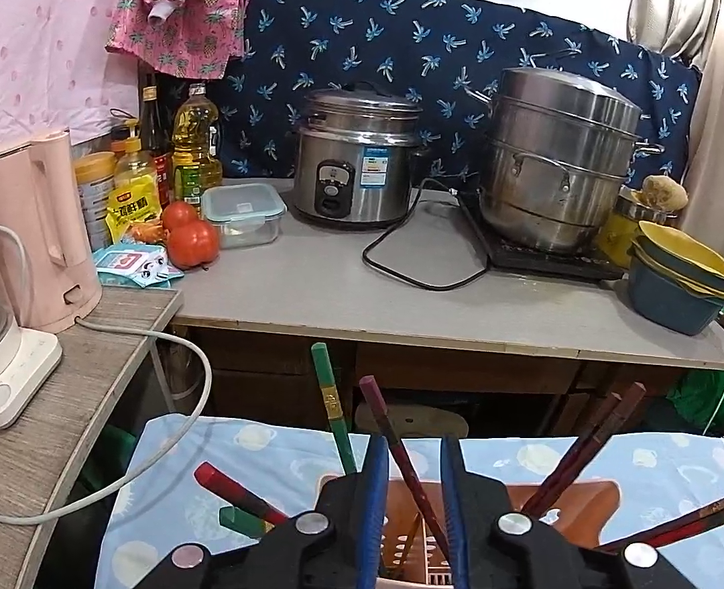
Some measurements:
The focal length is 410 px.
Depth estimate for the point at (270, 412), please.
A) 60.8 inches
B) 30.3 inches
B
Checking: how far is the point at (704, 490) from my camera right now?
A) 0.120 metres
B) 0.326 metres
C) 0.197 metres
B
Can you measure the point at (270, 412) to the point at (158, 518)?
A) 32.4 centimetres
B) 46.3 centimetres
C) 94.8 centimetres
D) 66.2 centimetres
B
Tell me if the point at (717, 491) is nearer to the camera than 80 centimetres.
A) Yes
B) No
A
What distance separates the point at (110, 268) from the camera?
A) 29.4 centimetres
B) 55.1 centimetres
B
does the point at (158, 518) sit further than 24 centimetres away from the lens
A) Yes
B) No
A
